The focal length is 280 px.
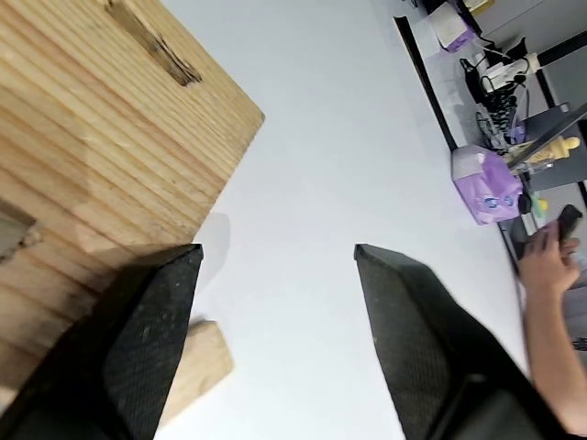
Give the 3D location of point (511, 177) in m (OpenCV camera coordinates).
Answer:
(0.360, -0.094, 0.448)

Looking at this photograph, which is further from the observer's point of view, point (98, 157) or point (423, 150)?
point (423, 150)

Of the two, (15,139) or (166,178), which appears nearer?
(15,139)

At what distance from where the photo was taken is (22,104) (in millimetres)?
81

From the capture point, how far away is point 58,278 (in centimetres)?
7.6

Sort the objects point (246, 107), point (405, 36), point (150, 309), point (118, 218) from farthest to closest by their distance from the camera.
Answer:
point (405, 36) > point (246, 107) > point (118, 218) > point (150, 309)

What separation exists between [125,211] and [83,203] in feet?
0.038

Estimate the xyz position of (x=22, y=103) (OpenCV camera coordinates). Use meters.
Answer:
(-0.078, -0.039, 0.081)

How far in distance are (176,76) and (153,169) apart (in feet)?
0.152

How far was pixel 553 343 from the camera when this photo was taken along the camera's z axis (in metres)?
0.468

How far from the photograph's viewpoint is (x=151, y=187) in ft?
0.332

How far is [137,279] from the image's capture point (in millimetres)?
69

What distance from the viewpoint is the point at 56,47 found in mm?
90

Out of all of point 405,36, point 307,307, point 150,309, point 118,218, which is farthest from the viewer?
point 405,36

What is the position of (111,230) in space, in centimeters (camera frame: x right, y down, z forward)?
(-5.6, -0.2, 8.8)

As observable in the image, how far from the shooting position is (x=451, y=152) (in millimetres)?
484

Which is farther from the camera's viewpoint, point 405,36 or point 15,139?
point 405,36

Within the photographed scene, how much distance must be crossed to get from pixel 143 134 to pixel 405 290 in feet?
0.339

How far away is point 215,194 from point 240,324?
0.220ft

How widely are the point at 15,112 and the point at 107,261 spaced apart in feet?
0.164

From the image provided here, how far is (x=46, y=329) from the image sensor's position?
7.2 centimetres

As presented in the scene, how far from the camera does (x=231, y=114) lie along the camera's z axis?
0.445 feet

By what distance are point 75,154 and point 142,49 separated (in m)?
0.056
